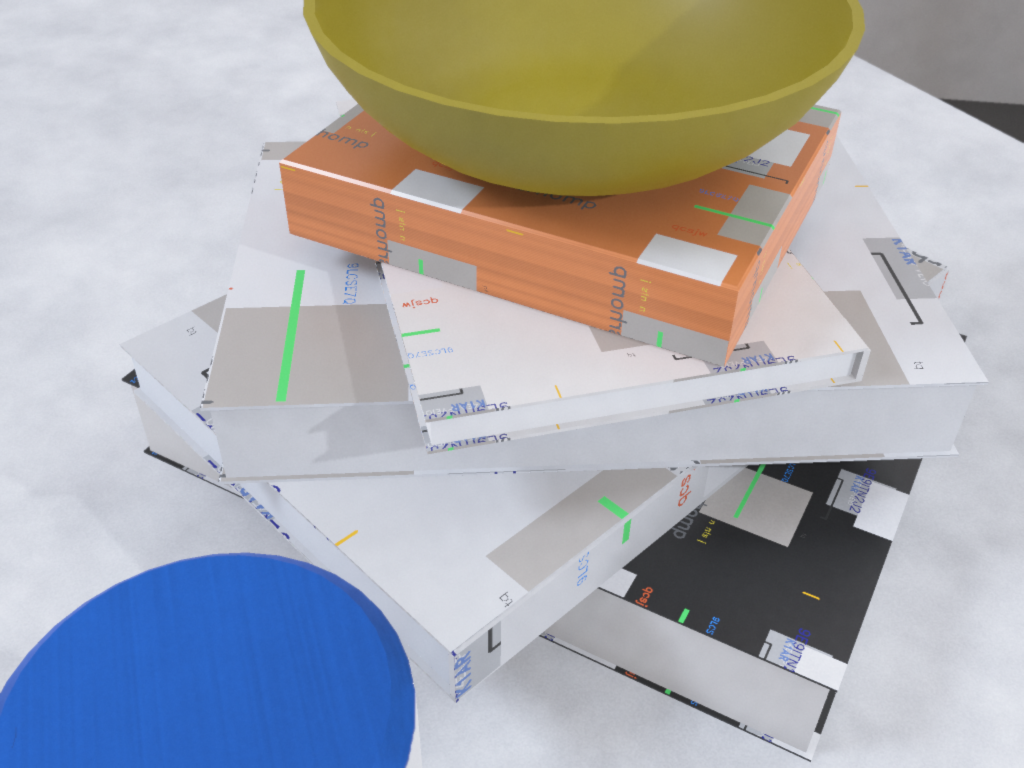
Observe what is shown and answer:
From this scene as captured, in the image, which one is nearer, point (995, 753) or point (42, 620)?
point (995, 753)

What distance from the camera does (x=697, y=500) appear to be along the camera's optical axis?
314 millimetres

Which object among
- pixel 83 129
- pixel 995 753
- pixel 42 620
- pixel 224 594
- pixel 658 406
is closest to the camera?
pixel 224 594

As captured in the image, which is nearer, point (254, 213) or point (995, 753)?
point (995, 753)

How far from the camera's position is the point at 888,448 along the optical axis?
0.992 feet

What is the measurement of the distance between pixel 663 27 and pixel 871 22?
2.405 meters

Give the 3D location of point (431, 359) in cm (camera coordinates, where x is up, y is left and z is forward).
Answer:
(0.6, 2.1, 27.2)

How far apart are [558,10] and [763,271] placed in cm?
12.2

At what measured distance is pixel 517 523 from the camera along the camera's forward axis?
0.929 ft

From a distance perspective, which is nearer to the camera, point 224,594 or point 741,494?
point 224,594

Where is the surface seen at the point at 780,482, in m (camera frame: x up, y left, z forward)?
(-0.030, -0.083, 0.325)

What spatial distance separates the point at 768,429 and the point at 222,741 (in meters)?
0.175

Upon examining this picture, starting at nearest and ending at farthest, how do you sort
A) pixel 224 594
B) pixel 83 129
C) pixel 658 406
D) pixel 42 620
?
1. pixel 224 594
2. pixel 658 406
3. pixel 42 620
4. pixel 83 129

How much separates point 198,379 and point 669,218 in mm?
153

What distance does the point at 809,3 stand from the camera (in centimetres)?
30.2

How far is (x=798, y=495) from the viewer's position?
1.052 ft

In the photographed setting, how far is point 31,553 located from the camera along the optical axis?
34.5cm

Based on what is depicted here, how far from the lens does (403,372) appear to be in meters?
0.286

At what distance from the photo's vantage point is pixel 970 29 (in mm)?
2460

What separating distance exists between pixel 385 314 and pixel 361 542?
6.8cm

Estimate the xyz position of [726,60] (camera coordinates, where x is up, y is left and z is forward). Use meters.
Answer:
(0.098, -0.065, 0.321)

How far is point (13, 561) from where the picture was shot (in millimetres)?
343

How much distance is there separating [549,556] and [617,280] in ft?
0.242
